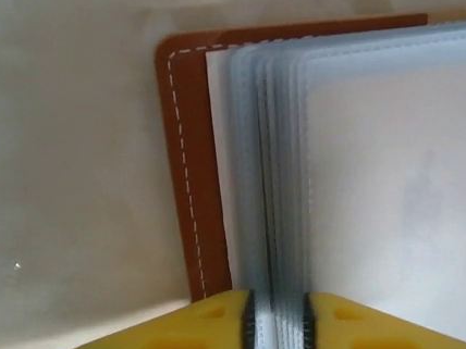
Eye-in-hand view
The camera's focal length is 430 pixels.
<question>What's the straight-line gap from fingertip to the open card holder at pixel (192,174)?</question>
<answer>Approx. 36 mm</answer>
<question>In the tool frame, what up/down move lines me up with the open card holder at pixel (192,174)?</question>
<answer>32 mm up</answer>
